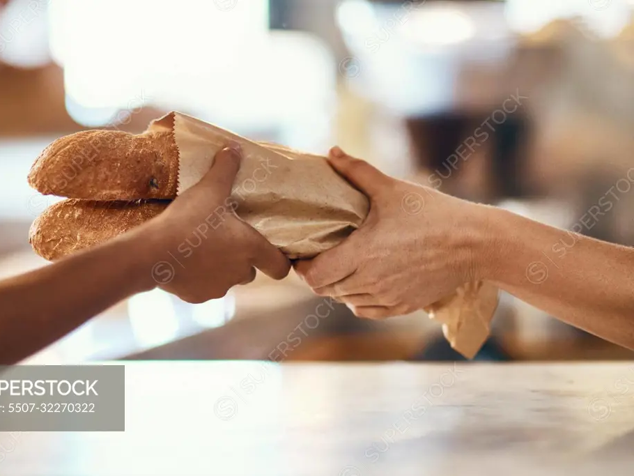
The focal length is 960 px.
Q1. How long is the brown paper bag in actual size? (in m) Just the number.
A1. 0.361

Q2. How much jaw opening does the crusty baguette @ column 109, row 167 require? (in m) Just the number.
A2. 0.059

